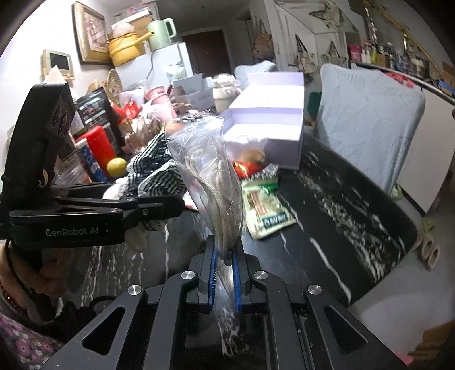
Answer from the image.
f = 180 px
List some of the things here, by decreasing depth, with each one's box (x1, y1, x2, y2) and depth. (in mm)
- chair with grey cover: [235, 61, 278, 91]; 835 mm
- lavender box: [220, 72, 304, 170]; 438 mm
- yellow lemon: [107, 157, 127, 178]; 389 mm
- red bottle: [76, 126, 116, 177]; 367 mm
- green snack packet: [242, 176, 296, 240]; 219 mm
- black white checkered cloth: [127, 133, 186, 196]; 156 mm

